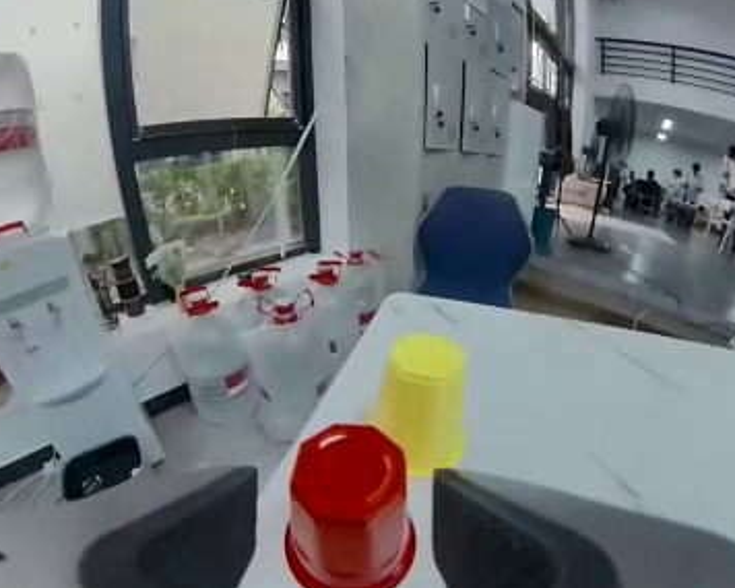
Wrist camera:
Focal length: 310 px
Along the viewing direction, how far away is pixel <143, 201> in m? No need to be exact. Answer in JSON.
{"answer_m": 1.1}
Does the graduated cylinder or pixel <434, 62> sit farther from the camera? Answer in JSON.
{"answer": null}
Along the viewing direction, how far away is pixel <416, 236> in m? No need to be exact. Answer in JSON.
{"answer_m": 1.3}
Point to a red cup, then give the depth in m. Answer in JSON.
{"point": [349, 510], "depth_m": 0.1}
